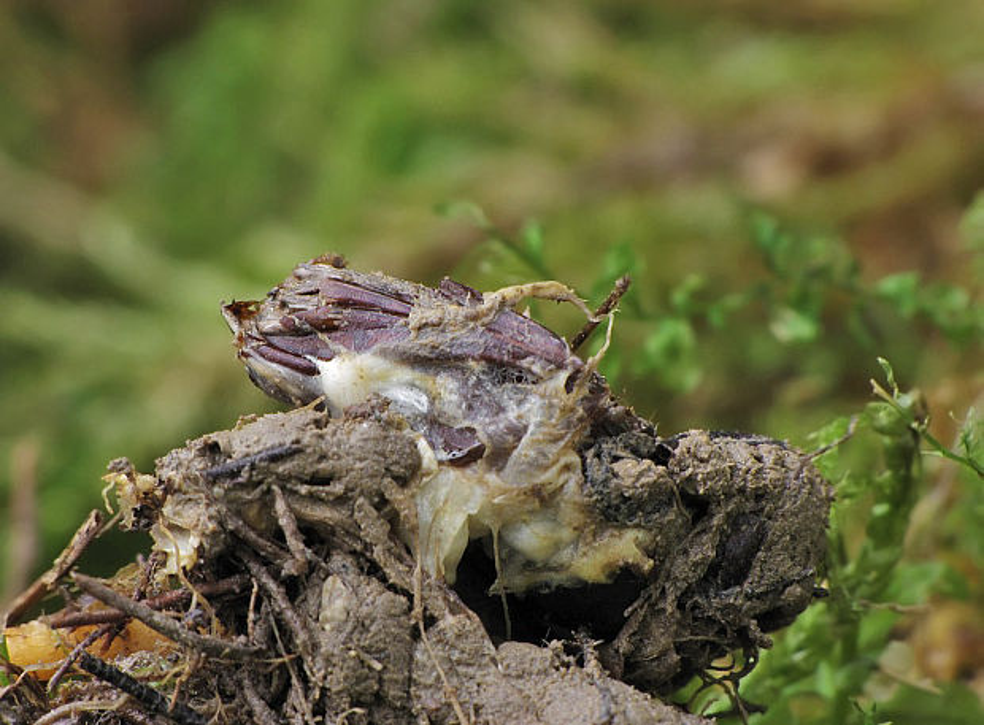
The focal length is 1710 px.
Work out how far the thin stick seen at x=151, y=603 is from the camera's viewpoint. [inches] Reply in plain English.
It's about 4.3 inches away.
